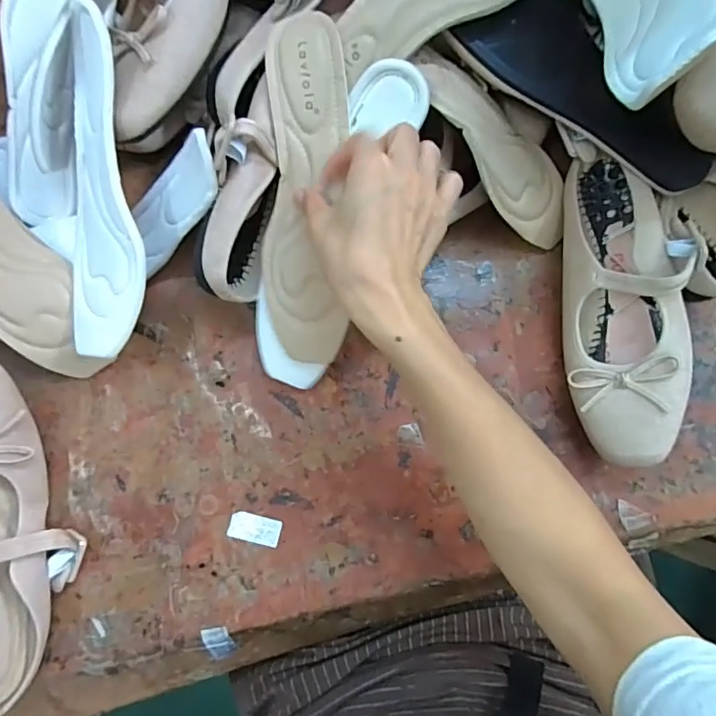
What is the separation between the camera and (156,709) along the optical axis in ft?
3.58

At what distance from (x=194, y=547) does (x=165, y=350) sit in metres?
0.16

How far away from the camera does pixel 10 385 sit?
0.38 m

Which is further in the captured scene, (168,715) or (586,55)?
(168,715)

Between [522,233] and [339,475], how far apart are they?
24.8cm

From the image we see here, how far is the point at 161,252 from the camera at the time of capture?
1.348 feet

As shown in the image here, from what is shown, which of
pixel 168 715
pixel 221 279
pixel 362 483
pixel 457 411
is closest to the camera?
pixel 457 411

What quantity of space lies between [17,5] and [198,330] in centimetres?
28.1

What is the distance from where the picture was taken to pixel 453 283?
44.0 cm

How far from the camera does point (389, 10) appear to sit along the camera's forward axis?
1.156 ft

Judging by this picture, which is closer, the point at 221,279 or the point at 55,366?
the point at 221,279

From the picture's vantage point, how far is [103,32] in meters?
0.34

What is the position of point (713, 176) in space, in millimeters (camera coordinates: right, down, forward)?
(291, -148, 418)

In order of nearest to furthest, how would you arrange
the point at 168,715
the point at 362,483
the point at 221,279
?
the point at 221,279
the point at 362,483
the point at 168,715

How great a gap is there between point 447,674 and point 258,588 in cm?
16.6

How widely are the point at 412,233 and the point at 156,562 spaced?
319mm

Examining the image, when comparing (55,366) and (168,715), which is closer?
(55,366)

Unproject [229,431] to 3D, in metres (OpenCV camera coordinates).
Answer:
(-0.105, 0.060, 0.417)

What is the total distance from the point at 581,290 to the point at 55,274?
42.0 centimetres

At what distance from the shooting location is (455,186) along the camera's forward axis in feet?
1.09

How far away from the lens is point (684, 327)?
15.06 inches

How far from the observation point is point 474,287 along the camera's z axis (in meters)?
0.44

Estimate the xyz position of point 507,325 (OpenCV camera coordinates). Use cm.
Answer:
(12.7, -2.8, 43.3)
